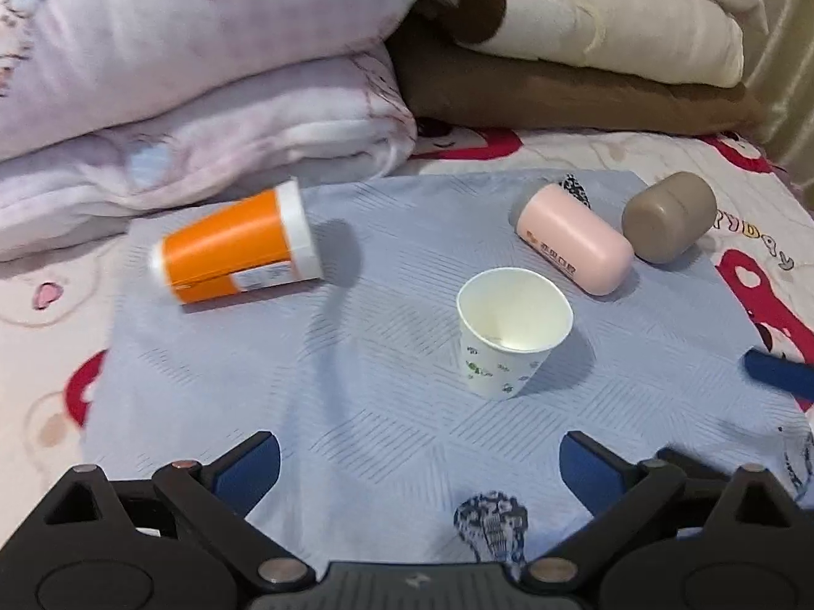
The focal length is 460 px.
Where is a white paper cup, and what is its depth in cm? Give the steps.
Pixel: (513, 314)
Edge pixels: (459, 291), (542, 362)
Apparent size = √((542 - 459)² + (362 - 291)²) = 109 px
True size ≈ 6.7 cm
Distance = focal length × true size / apparent size = 460 × 6.7 / 109 = 28.3 cm
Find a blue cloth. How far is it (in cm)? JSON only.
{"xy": [400, 465], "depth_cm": 29.6}
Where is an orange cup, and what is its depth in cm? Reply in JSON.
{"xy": [253, 245], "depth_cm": 32.5}
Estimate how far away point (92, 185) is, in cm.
36.5
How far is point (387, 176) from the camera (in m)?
0.46
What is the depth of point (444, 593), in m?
0.06
